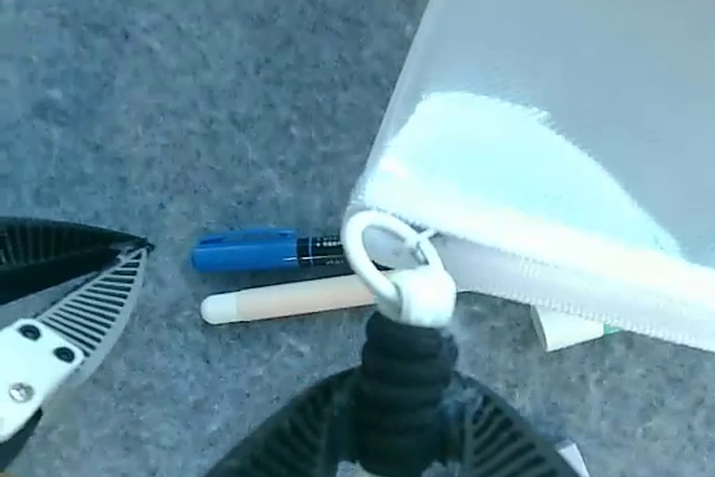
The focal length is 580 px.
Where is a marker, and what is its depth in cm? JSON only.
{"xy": [260, 248], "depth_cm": 21.9}
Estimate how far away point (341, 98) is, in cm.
23.5
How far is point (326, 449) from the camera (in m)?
0.102
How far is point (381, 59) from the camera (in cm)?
23.6
